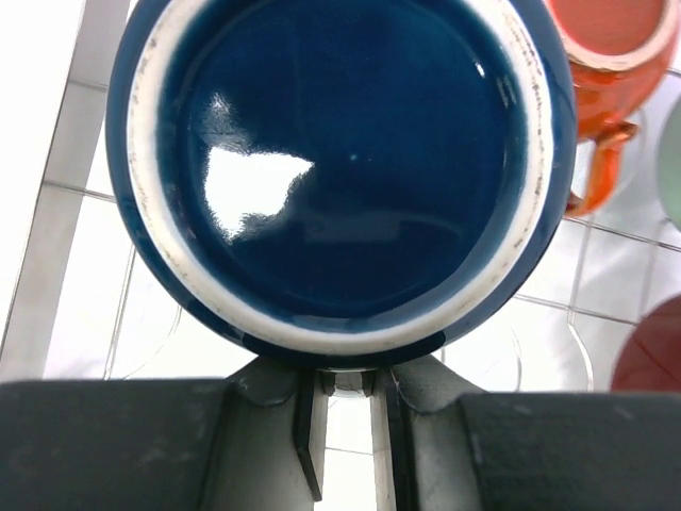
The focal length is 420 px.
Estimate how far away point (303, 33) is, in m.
0.075
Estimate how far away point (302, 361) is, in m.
0.081
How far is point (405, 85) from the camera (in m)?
0.075
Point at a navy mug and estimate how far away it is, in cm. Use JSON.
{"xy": [342, 172], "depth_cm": 7.9}
